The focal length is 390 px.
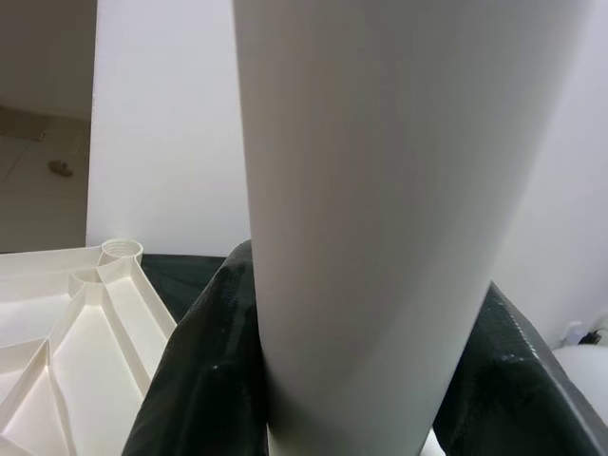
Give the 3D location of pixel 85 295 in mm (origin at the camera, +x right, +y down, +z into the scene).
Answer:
(-293, 91, 511)

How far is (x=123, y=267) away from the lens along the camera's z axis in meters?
0.530

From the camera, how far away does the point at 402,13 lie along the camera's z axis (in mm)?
40

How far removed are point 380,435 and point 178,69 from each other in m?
0.510

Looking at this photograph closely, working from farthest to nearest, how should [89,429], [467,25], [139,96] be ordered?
[139,96] → [89,429] → [467,25]

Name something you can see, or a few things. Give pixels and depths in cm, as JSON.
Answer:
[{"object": "leg", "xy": [380, 238], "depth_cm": 5.3}]

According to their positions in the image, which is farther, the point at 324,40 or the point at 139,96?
the point at 139,96

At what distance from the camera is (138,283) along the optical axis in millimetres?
542

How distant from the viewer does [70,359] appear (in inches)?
15.85

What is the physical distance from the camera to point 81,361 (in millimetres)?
404

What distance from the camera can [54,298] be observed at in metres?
0.493

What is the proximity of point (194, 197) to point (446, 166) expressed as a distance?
53.4 cm

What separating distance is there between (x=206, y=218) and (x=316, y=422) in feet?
1.756

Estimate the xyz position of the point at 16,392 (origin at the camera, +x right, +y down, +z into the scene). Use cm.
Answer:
(-26.5, 15.2, 35.3)

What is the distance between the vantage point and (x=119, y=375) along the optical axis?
1.312ft

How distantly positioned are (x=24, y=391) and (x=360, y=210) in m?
0.435

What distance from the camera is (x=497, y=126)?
4.7cm

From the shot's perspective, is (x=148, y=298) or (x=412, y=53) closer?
(x=412, y=53)
